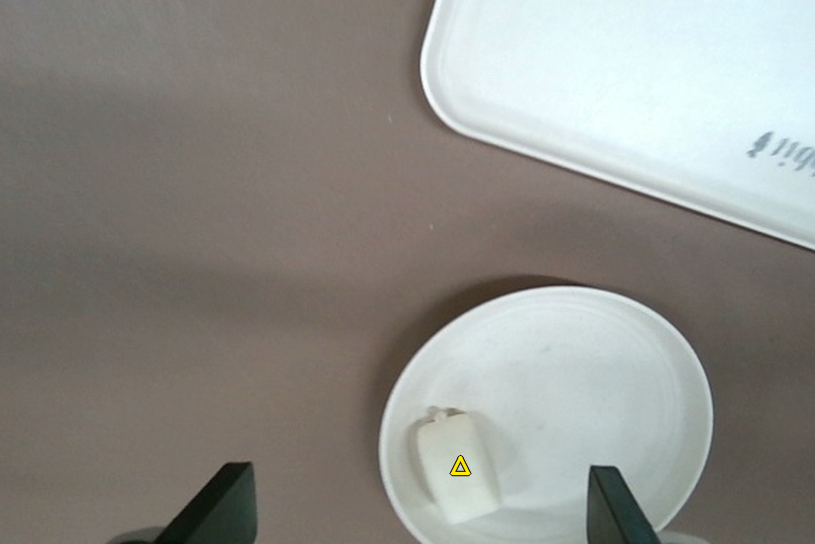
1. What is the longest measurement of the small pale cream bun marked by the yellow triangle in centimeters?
6.2 cm
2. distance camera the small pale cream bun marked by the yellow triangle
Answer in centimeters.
31.4 cm
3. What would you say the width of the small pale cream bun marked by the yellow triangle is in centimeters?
3.7 cm
